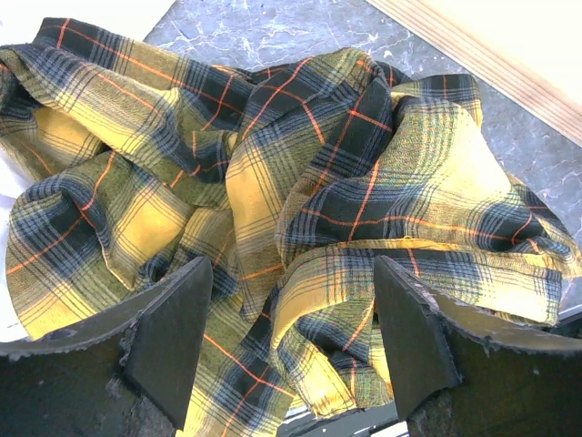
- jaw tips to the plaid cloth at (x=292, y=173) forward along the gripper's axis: 8.4cm
